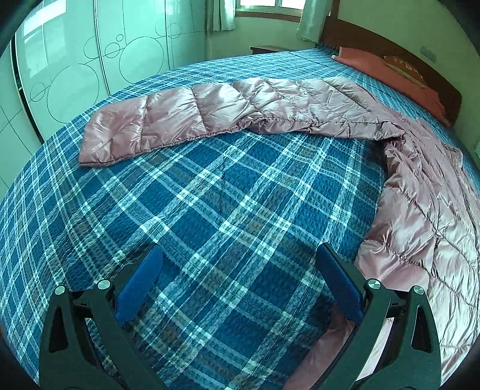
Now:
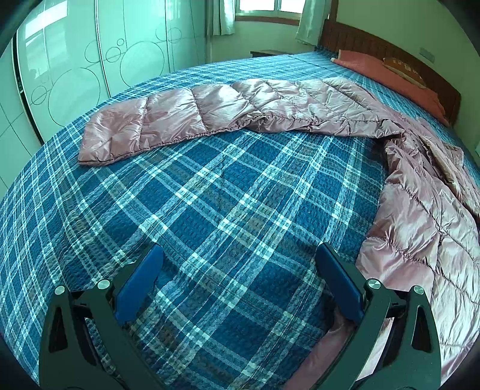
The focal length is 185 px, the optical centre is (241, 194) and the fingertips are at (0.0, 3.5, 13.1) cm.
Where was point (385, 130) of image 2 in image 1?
[385, 132]
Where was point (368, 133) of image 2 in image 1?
[367, 135]
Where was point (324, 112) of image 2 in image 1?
[324, 113]
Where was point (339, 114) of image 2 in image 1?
[339, 115]
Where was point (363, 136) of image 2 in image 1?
[362, 138]
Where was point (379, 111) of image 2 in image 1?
[379, 113]
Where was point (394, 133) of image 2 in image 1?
[393, 135]
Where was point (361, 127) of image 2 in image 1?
[361, 129]
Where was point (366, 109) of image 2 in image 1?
[366, 111]
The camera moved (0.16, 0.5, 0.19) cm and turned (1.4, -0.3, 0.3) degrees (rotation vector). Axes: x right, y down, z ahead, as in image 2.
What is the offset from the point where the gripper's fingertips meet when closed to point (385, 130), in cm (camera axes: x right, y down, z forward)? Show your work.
Match in image 1: (385, 132)
Lens distortion: too large to triangulate
Depth by eye ≈ 16.6 cm
Right of the camera ≈ 17.9 cm
Down from the camera ≈ -8.0 cm
From the fingertips = (right, down, depth) - fingertips = (17.9, -8.0, 16.6) - (0.0, 3.5, 13.1) = (17.9, -11.5, 3.5) cm
If I closed now, would that point be between the fingertips? no
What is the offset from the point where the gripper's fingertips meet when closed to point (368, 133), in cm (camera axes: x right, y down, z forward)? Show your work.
Match in image 1: (367, 135)
Lens distortion: too large to triangulate
Depth by eye ≈ 16.8 cm
Right of the camera ≈ 14.7 cm
Down from the camera ≈ -7.1 cm
From the fingertips = (right, down, depth) - fingertips = (14.7, -7.1, 16.8) - (0.0, 3.5, 13.1) = (14.7, -10.6, 3.7) cm
If I closed now, would that point be between the fingertips? no
